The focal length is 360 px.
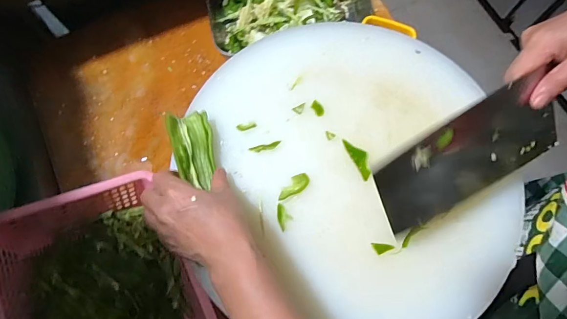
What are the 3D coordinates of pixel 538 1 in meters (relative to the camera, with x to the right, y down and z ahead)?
(0.776, -0.479, 1.085)

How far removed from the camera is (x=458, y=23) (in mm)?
1398

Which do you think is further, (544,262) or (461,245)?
(461,245)

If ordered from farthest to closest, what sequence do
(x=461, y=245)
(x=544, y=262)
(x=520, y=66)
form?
(x=461, y=245), (x=520, y=66), (x=544, y=262)

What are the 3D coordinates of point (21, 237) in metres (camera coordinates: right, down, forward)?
(-0.297, 0.089, 0.406)

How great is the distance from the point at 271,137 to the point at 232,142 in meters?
0.05

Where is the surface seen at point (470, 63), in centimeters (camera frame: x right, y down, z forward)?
(70.9, -36.3, 135.6)

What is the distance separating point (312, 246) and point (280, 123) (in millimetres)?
150

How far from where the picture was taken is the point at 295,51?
1.502 feet

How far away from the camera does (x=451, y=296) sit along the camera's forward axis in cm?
38.1

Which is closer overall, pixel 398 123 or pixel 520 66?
pixel 520 66

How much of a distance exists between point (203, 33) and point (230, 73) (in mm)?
167

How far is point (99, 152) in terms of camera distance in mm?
510

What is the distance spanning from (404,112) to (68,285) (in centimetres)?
42.1

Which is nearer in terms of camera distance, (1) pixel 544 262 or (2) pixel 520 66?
(1) pixel 544 262

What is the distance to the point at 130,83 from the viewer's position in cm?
54.4

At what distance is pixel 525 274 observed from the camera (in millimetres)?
354

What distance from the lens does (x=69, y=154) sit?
0.54 metres

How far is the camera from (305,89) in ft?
1.46

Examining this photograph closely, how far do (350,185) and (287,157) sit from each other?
81 mm

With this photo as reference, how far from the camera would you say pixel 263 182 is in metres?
0.41

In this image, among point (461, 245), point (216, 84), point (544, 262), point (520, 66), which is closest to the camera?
point (544, 262)

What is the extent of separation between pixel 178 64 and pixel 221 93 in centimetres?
15.6
